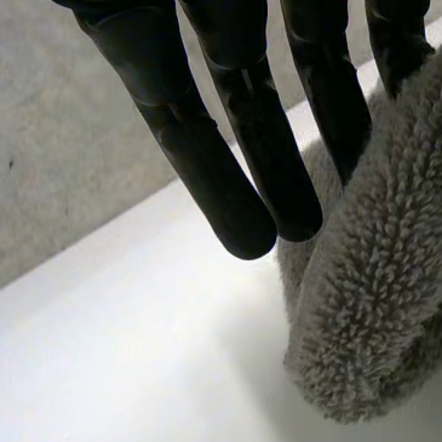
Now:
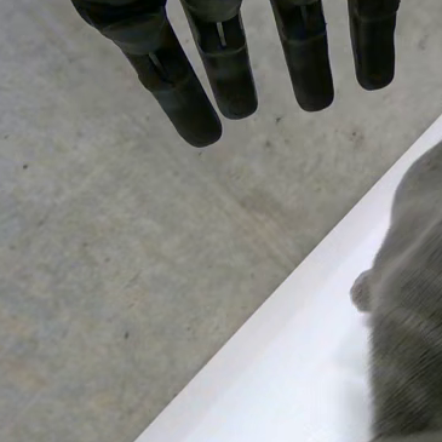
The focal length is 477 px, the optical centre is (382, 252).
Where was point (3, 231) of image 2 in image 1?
out of view
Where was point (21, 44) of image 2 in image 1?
out of view
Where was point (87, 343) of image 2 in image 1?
out of view
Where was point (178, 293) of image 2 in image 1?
[88, 131]
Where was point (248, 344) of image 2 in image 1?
[163, 211]
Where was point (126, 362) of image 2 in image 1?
[5, 196]
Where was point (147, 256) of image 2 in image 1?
[54, 73]
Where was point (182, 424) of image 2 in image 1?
[64, 282]
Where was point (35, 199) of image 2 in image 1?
out of view
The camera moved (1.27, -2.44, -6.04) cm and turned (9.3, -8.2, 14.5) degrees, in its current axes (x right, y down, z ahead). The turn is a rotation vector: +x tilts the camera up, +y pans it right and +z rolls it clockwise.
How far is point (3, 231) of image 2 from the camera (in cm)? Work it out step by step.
In image 1: out of view, so can't triangulate
Estimated depth ~ 53.4 cm
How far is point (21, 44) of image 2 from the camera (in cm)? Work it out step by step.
In image 1: out of view, so can't triangulate
Estimated depth ~ 54.1 cm
